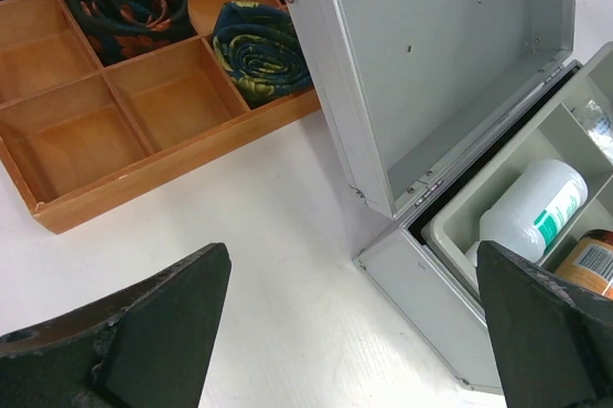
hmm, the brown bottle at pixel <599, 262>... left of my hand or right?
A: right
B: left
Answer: A
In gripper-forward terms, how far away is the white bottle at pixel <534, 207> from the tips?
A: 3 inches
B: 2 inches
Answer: A
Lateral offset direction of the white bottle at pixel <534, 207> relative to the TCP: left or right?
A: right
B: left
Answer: A
